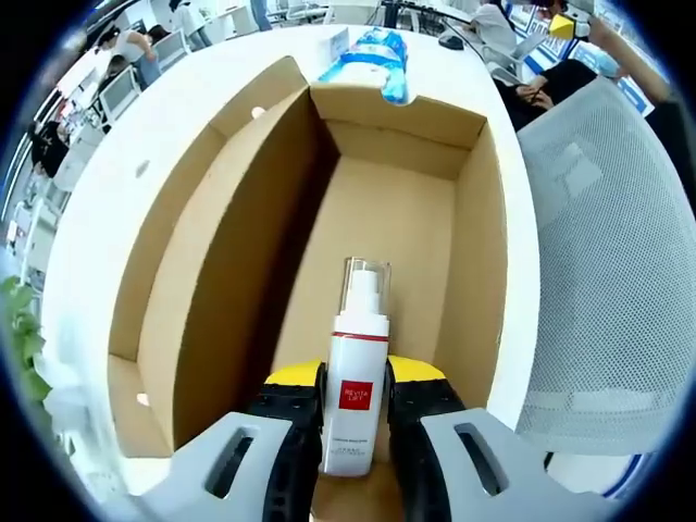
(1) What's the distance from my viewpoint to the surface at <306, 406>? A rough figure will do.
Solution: Around 7 centimeters.
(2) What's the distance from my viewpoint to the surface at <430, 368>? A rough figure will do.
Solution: Around 9 centimeters.
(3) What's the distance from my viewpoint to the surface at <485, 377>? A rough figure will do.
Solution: Around 9 centimeters.
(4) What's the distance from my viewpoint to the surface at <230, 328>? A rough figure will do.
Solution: Around 13 centimeters.
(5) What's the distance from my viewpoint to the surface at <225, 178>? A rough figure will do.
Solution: Around 14 centimeters.
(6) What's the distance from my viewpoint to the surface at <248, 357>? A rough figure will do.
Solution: Around 15 centimeters.
